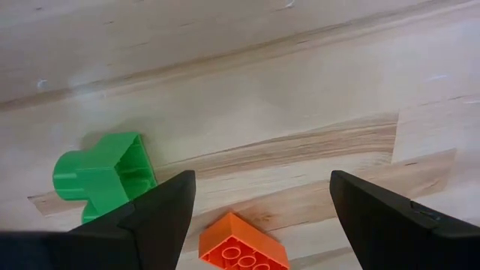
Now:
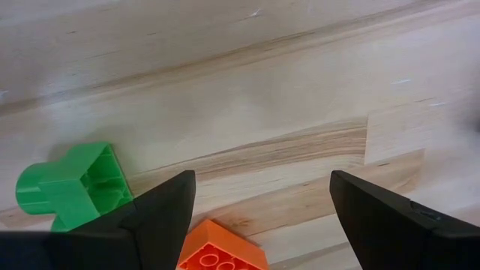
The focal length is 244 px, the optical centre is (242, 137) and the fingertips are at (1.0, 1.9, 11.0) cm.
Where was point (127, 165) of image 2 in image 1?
[154, 156]
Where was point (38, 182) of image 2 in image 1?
[73, 169]
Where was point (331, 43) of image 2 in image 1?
[367, 36]
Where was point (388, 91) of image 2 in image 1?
[421, 87]
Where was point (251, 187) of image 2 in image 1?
[275, 182]
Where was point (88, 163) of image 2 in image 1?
[120, 153]
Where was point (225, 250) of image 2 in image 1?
[247, 243]
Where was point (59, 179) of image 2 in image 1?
[94, 167]
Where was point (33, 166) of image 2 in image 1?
[68, 154]
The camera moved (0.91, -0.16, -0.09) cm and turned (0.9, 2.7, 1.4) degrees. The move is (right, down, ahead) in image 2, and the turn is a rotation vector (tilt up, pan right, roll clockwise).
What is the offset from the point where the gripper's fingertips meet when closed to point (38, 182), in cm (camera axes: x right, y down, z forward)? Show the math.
Match in image 1: (73, 169)
Lens distortion: small
With the camera's turn undone = (73, 169) rotated by (-0.9, -2.7, -1.4) degrees = (56, 179)
Disparity in x = 56 − 38 = 18 px
Pixels from centre = 56 − 242 = -186 px
Depth = (focal length × move right − pixels from centre × move ahead) ÷ disparity = (244 × 0.91 − (-186) × (-0.09)) ÷ 18 = (222.04 − 16.74) ÷ 18 = 205.3 ÷ 18 = 11.4 cm
Right of the camera ≈ -9.7 cm
Down from the camera ≈ 2.2 cm
From the fingertips = (right, down, depth) − fingertips = (-9.7, 2.2, 11.4) − (1.0, 1.9, 11.0) = (-10.7, 0.3, 0.4) cm
Would the fingertips close on that exact spot? no
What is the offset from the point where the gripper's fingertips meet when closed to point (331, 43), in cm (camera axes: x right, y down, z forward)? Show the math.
Match in image 1: (367, 36)
Lens distortion: small
With the camera's turn undone = (367, 36) rotated by (-0.9, -2.7, -1.4) degrees = (350, 40)
Disparity in x = 350 − 331 = 19 px
Pixels from centre = 350 − 242 = 108 px
Depth = (focal length × move right − pixels from centre × move ahead) ÷ disparity = (244 × 0.91 − 108 × (-0.09)) ÷ 19 = (222.04 − (-9.72)) ÷ 19 = 231.76 ÷ 19 = 12.2 cm
Right of the camera = (x − centre x) × depth ÷ focal length = (331 − 242) × 12.2 ÷ 244 = 4.5 cm
Down from the camera = (y − centre y) × depth ÷ focal length = (43 − 137) × 12.2 ÷ 244 = -4.7 cm
From the fingertips = (right, down, depth) − fingertips = (4.5, -4.7, 12.2) − (1.0, 1.9, 11.0) = (3.5, -6.6, 1.2) cm
Would the fingertips close on that exact spot? no
